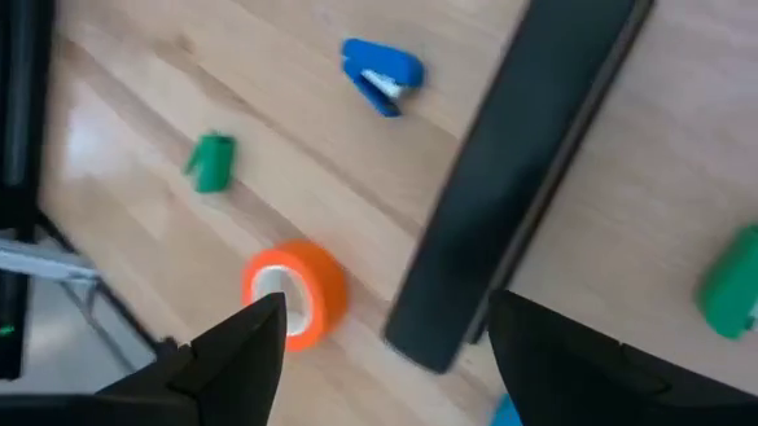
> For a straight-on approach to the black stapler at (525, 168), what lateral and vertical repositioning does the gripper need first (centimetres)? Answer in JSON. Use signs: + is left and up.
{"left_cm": -4.7, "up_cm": 2.9}
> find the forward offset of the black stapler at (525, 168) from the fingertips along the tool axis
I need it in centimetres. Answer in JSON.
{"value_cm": 3.7}
